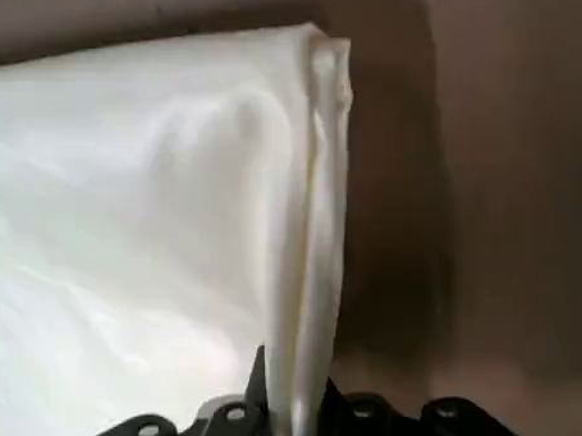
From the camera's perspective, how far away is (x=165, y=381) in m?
0.170

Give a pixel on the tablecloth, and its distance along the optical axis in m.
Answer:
[104, 229], 0.135 m

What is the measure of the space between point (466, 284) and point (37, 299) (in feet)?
0.465

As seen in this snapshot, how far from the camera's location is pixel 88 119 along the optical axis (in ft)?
0.380

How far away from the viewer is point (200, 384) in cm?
16.2

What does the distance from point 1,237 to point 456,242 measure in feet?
0.447

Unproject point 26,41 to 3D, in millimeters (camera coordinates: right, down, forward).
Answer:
(-69, -46, 131)

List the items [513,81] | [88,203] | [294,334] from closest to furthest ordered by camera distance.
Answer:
[513,81] → [294,334] → [88,203]

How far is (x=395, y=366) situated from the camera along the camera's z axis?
143mm

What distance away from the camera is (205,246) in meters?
0.123

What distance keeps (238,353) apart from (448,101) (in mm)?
91

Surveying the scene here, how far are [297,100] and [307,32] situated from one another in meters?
0.013

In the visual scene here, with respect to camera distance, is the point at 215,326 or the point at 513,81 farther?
the point at 215,326

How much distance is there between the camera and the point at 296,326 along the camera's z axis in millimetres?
109

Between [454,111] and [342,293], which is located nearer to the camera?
[454,111]

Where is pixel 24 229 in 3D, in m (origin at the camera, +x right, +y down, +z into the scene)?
(-0.079, 0.003, 0.151)

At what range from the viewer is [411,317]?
131 millimetres

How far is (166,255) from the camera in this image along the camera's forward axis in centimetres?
13.1
